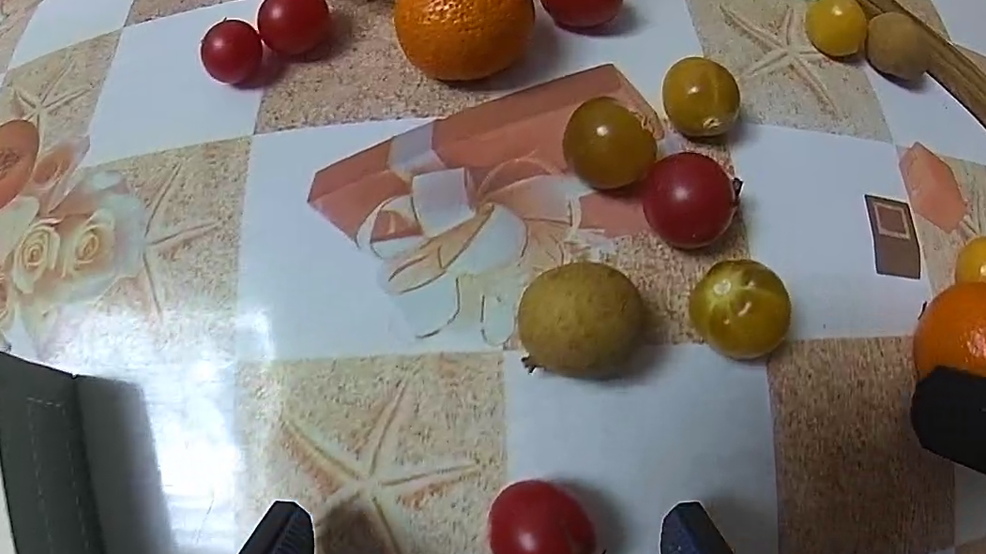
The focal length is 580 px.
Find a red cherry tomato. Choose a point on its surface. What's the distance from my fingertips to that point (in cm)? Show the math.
Where the fingertips would meet: at (484, 507), depth ≈ 13.1 cm
Red cherry tomato: at (542, 535), depth ≈ 10.9 cm
Forward = object depth - fingertip depth = 10.9 - 13.1 = -2.2 cm
Right of the fingertips ≈ 1.1 cm
Down from the fingertips ≈ 0.0 cm
Total distance = sqrt(forward^2 + right^2 + down^2) = sqrt((-2.2)^2 + 1.1^2 + 0.0^2) = 2.5 cm
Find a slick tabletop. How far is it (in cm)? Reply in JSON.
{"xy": [331, 318], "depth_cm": 13.6}
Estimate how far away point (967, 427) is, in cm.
8.9
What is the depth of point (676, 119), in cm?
13.8
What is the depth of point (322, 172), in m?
0.143
